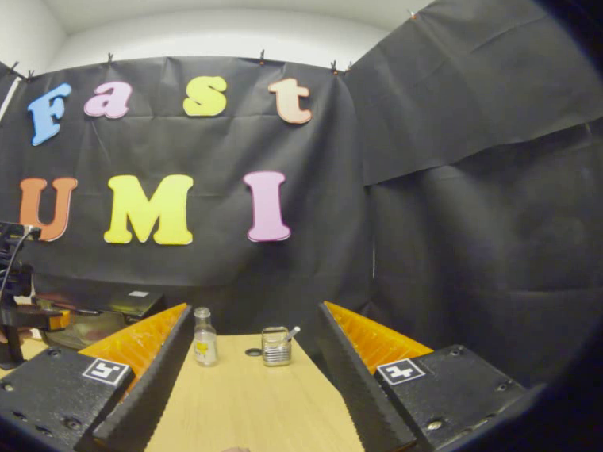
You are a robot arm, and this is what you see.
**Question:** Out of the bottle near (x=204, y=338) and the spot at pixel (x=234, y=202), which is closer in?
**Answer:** The bottle near (x=204, y=338)

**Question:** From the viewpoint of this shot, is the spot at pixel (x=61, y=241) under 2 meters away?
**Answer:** Yes

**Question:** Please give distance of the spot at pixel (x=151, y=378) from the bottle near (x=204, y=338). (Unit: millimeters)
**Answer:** About 586 millimeters

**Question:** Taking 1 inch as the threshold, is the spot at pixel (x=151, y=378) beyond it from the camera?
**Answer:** Yes

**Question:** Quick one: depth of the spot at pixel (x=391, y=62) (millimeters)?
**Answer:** About 853 millimeters

